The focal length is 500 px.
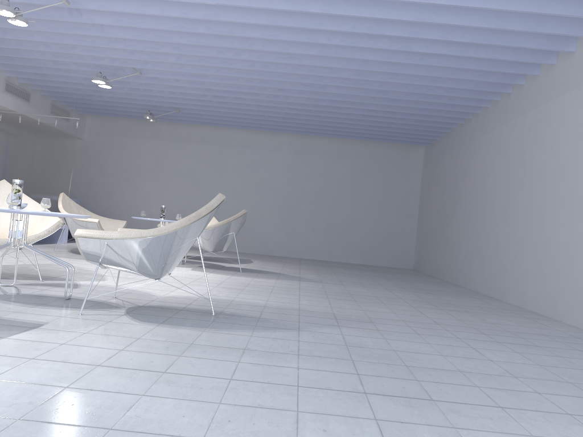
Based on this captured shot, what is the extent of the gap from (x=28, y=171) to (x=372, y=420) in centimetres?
774

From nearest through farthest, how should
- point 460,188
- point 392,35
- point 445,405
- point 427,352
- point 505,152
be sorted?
point 445,405, point 427,352, point 392,35, point 505,152, point 460,188

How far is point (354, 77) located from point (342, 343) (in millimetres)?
4182

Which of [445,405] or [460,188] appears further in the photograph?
[460,188]

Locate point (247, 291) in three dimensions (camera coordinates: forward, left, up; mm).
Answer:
(4415, 386, -635)

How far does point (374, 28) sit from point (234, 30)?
1398mm

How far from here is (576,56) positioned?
4.62 m

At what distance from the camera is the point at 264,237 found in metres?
10.4

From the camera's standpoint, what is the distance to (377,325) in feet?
10.9

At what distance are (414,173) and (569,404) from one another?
864 centimetres

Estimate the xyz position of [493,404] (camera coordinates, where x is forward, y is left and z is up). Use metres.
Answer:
(1.88, -0.75, -0.69)

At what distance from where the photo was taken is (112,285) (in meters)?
3.97

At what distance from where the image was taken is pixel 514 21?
4.31 metres

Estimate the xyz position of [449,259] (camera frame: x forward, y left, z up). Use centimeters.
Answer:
(789, -247, -64)

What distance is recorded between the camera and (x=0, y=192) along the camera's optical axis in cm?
418

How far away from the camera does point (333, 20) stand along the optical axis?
15.4 feet

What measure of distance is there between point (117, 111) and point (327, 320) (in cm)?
775

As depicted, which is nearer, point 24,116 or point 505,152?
point 505,152

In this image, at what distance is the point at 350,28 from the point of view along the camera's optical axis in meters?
4.68

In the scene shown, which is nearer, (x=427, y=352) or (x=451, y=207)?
(x=427, y=352)

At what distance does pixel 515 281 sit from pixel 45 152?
6.92 metres

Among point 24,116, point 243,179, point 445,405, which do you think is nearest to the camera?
point 445,405

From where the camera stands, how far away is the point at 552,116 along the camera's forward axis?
16.3ft
